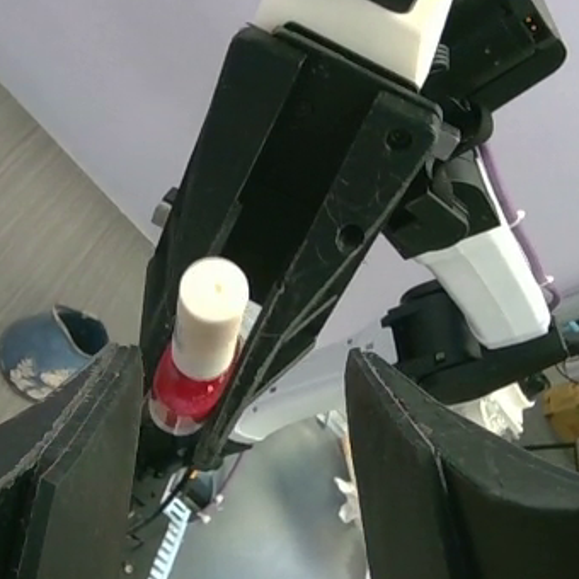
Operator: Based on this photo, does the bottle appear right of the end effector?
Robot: No.
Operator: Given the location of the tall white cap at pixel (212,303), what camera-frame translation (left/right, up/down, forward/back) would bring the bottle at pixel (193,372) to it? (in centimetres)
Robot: Right 0.7 centimetres; up 1.9 centimetres; back 2.5 centimetres.
